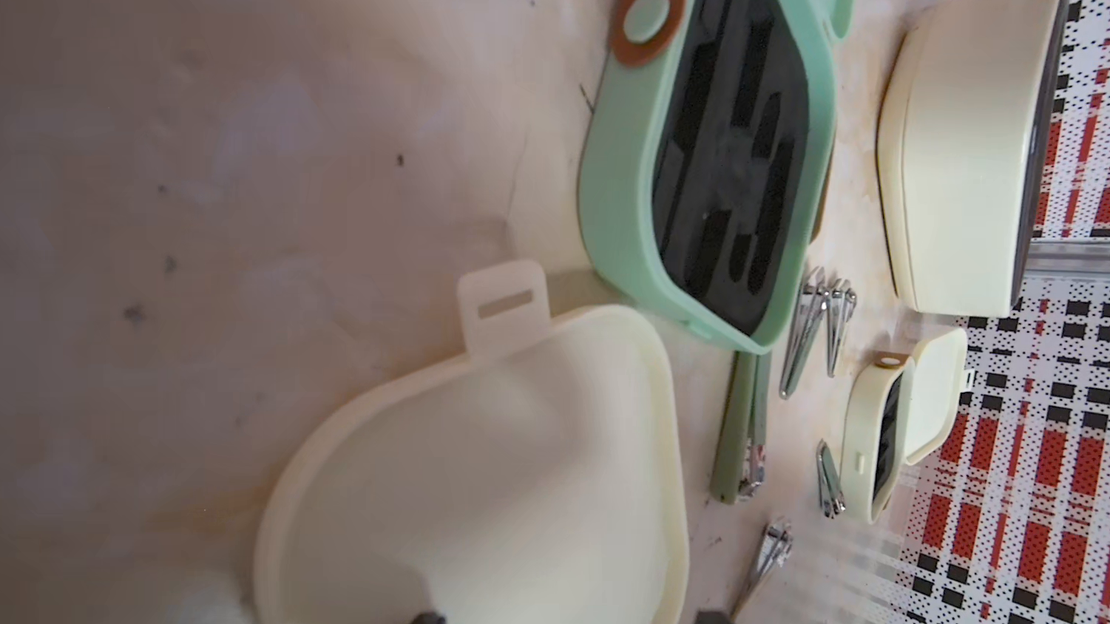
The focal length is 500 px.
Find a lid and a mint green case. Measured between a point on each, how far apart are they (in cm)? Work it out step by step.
Lid: pixel (937, 357), depth ≈ 43.5 cm
Mint green case: pixel (626, 182), depth ≈ 11.2 cm
Offset in the image plane ≈ 31.5 cm
Depth offset = 43.5 − 11.2 = 32.3 cm
Distance = √(offset in the image plane² + depth offset²) = √(31.5² + 32.3²) = 45.1 cm
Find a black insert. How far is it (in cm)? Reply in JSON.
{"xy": [739, 120], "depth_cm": 15.4}
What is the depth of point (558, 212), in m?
0.12
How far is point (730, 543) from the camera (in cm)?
22.8
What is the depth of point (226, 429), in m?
0.07
